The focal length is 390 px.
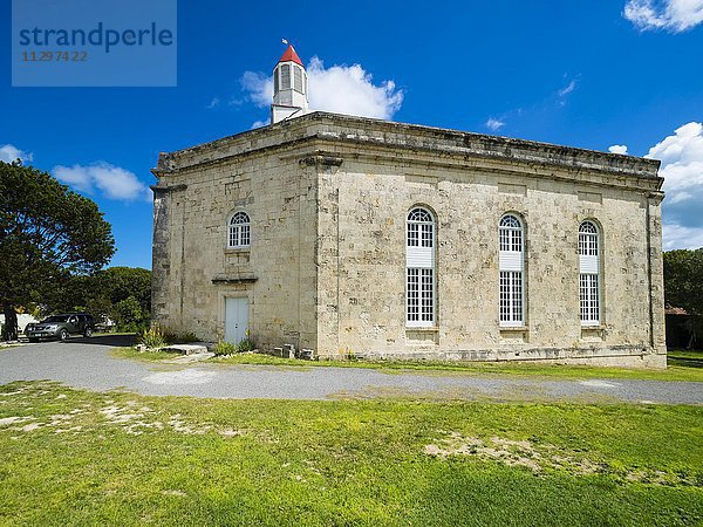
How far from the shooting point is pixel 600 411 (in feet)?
23.8

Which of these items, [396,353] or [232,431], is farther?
[396,353]

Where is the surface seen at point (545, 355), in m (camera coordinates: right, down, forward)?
(7.80, 3.70, 15.74)

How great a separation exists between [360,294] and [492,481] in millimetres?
9640

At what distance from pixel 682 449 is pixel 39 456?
8.62m

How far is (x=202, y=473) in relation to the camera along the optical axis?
14.8 ft

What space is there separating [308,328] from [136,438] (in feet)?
26.8

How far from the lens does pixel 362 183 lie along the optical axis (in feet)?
47.0

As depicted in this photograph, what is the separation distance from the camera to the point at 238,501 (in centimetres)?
391

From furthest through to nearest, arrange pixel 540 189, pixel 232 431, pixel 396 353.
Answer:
pixel 540 189 > pixel 396 353 > pixel 232 431

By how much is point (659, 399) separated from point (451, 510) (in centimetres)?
722

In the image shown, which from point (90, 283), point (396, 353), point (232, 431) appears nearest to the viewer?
point (232, 431)

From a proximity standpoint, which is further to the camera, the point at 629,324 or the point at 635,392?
the point at 629,324

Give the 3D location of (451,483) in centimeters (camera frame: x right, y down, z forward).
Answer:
(112, 246, 438)

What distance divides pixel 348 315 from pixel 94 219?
1908 cm

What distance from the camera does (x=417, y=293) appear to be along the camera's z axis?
14664mm

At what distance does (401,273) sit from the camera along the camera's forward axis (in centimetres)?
1439

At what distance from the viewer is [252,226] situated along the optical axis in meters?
15.3

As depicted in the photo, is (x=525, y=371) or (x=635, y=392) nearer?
(x=635, y=392)

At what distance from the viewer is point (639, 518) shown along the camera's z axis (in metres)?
3.83

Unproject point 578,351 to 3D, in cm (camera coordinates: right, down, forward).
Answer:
(950, 371, 1641)

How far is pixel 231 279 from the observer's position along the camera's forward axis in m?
15.4

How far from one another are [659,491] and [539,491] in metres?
1.36
